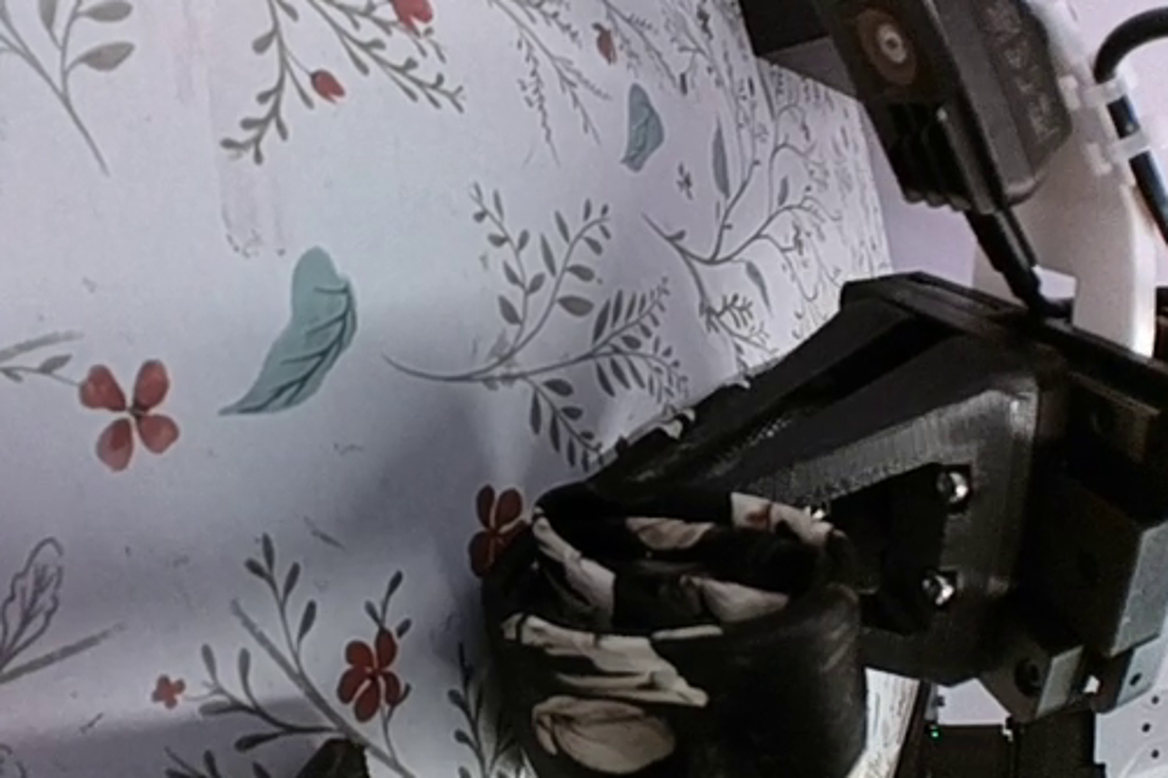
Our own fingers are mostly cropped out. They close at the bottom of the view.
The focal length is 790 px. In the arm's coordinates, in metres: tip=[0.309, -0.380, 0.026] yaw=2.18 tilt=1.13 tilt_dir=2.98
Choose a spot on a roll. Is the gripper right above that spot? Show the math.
Roll: pixel (662, 651)
Where the gripper would land: (403, 749)
Gap right in the picture ≈ 0.003 m
Gap up in the picture ≈ 0.016 m
Picture right, in the arm's axes = (cos(yaw), sin(yaw)) = (cos(2.18), sin(2.18)) = (-0.572, 0.820)
Picture up, in the arm's axes = (-sin(yaw), cos(yaw)) = (-0.820, -0.572)
Move = gap right · picture right + gap up · picture up = 0.003 · (-0.572, 0.820) + 0.016 · (-0.820, -0.572) = (-0.015, -0.007) m
New position = tip + move = (0.309, -0.380) + (-0.015, -0.007) = (0.294, -0.387) m
Distance to move = √((-0.015)² + (-0.007)²) = 0.017 m
Lined up (within 0.02 m)? 0.017 < 0.02, so yes
